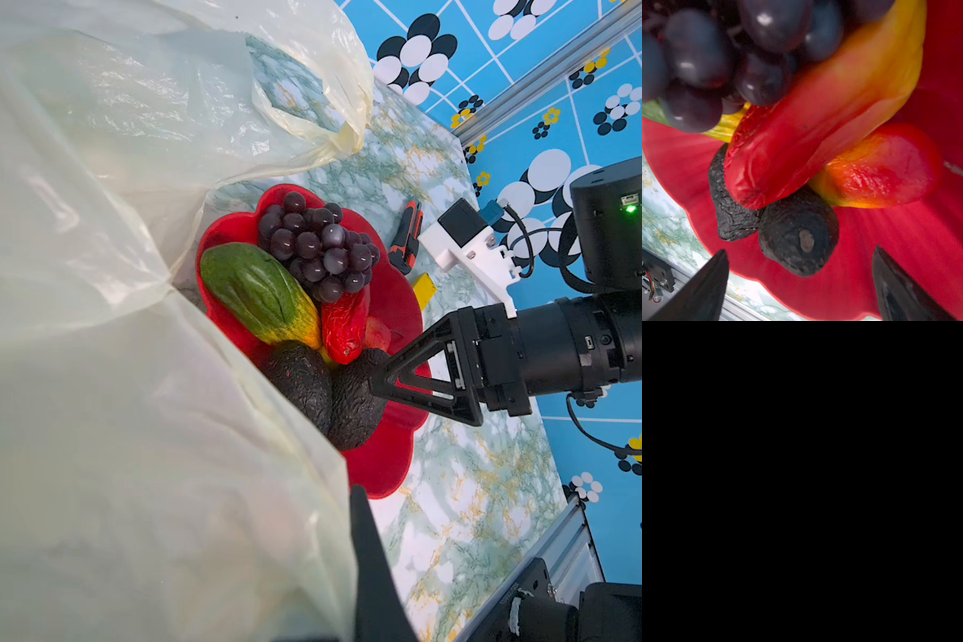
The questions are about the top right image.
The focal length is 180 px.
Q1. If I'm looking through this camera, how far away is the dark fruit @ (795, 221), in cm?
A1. Around 9 centimeters.

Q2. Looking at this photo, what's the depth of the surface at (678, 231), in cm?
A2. Around 28 centimeters.

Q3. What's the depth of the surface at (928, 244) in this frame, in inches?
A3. Around 4 inches.

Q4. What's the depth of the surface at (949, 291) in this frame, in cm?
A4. Around 9 centimeters.

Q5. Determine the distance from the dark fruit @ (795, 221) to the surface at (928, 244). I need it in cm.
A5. Around 8 centimeters.

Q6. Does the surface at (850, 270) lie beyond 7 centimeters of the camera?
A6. Yes.

